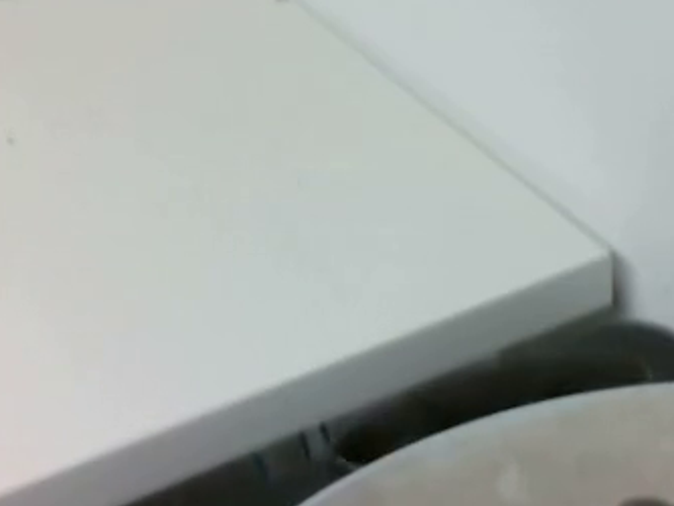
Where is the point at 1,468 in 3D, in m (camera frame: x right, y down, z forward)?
(-0.125, 0.080, 0.461)

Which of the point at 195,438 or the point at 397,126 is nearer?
the point at 195,438

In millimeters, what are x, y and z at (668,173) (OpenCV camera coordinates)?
(129, -31, 471)

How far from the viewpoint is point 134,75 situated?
2.342ft

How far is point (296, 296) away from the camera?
0.530 meters

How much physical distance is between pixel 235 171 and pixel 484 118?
0.129 m

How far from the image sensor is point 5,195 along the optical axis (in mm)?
622

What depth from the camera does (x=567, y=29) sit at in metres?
0.498

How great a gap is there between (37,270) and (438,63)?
0.729ft

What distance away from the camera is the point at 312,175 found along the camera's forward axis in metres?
0.609

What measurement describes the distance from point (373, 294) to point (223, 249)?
0.279ft

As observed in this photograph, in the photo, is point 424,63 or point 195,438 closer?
point 195,438

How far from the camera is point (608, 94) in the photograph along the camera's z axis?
48.9cm

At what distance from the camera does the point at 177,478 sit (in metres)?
0.455

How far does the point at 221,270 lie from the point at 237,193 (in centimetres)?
6.1

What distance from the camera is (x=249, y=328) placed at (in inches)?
20.22

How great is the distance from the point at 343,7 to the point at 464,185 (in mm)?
165

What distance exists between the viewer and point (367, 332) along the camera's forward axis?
0.496 meters

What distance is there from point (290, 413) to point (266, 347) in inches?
1.67

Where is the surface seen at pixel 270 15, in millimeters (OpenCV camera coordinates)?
(-42, -149, 762)
